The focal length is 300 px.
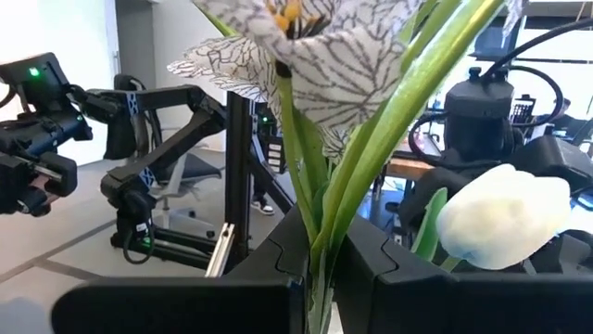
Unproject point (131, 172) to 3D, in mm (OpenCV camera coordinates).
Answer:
(-322, 16, 586)

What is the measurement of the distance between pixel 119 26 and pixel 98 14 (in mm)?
339

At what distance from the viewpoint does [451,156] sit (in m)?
0.307

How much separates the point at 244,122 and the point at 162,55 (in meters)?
4.203

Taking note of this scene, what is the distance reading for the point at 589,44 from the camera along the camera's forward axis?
327.5 cm

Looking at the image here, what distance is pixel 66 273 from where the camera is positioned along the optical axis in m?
1.614

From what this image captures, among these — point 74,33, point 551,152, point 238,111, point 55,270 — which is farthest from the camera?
point 74,33

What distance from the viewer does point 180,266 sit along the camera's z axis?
59.3 cm

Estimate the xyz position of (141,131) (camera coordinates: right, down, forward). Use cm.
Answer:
(-92.8, -19.7, 180.6)

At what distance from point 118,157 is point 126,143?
0.102m

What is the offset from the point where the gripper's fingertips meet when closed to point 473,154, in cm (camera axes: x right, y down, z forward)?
(16.8, -2.8, 18.7)

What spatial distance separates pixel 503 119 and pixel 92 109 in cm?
59.1

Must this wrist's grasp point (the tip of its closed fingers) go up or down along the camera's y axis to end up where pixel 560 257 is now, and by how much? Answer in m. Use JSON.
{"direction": "down", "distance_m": 0.053}

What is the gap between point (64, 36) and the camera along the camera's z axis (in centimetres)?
309.2

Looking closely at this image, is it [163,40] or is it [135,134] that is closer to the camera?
[135,134]

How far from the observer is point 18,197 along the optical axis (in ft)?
1.456

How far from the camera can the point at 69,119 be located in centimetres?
49.3

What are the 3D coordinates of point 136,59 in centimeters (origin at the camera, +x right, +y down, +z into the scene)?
(-209.5, -137.8, 394.6)

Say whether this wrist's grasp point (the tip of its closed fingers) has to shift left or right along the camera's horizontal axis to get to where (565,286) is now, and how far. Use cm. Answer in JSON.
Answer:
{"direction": "right", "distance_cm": 2.1}

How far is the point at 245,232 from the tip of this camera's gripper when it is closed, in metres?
0.439

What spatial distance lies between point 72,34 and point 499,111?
4.089m

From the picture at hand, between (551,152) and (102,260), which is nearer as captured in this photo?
(551,152)

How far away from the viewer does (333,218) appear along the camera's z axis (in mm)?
78

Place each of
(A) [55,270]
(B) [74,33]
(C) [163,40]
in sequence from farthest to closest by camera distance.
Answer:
(C) [163,40]
(B) [74,33]
(A) [55,270]

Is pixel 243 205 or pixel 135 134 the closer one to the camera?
pixel 243 205

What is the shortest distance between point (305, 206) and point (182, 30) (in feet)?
14.470

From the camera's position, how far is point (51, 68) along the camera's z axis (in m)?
0.465
